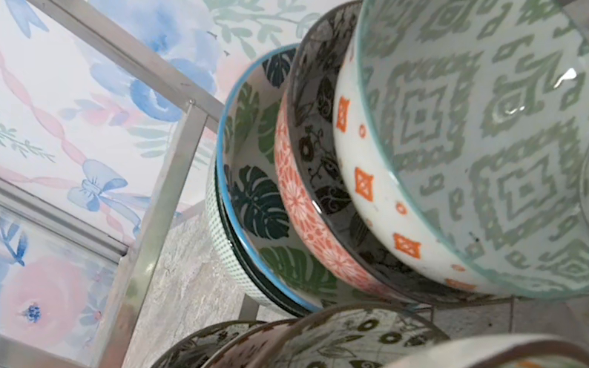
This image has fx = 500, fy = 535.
### How far apart are point (39, 176) and point (500, 278) in real space, point to point?
692 millimetres

### Determine whether point (244, 120) or point (351, 281) is closer to the camera.
Point (351, 281)

### Which of point (500, 278) and point (39, 176) is at the greater distance from the camera?
Point (39, 176)

### What depth would a depth sensor at the camera report for point (325, 205)?
178 millimetres

